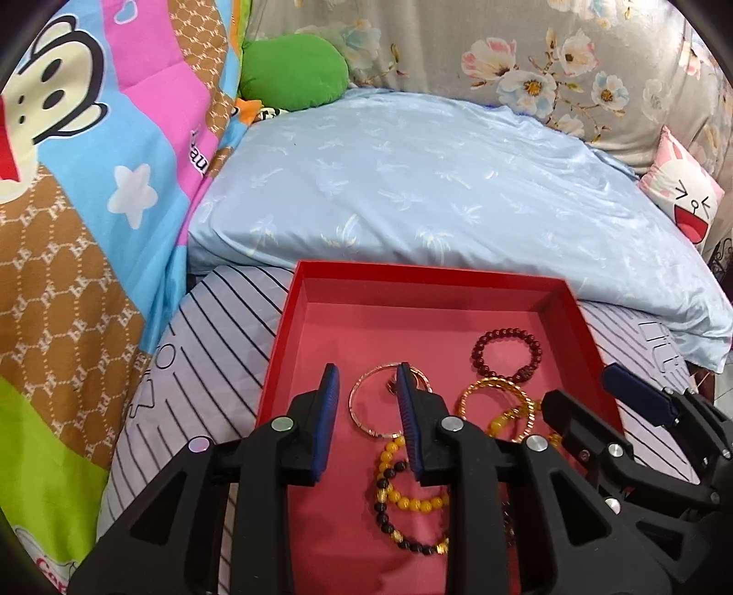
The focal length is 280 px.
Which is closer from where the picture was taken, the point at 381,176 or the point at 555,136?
the point at 381,176

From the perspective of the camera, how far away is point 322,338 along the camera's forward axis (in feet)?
0.740

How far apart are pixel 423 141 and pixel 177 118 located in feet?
1.338

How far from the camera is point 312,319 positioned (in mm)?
236

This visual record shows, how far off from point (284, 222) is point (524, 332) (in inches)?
10.06

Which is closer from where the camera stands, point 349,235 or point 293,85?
point 349,235

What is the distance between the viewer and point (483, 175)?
37.7 cm

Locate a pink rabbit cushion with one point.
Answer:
[682,192]

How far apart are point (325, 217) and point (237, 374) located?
170 mm

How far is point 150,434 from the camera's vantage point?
0.155 m

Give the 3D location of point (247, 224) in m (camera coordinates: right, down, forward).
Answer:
(-0.123, -0.076, 0.269)

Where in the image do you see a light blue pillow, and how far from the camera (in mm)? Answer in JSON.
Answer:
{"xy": [435, 182], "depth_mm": 341}

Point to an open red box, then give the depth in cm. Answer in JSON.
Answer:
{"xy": [412, 270], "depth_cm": 22.0}

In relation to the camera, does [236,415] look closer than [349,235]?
Yes

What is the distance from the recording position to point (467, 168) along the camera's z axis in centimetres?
38.9

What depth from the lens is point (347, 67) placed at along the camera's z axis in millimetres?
683

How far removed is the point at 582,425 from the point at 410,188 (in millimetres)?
307

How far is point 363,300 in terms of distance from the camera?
0.245m

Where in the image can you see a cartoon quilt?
(92, 206)

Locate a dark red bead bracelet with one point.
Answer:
(506,331)

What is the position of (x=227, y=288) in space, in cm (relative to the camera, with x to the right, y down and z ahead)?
(-13.9, -1.0, 26.0)

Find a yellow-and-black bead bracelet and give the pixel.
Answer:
(390,457)

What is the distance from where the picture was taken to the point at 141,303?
201 mm
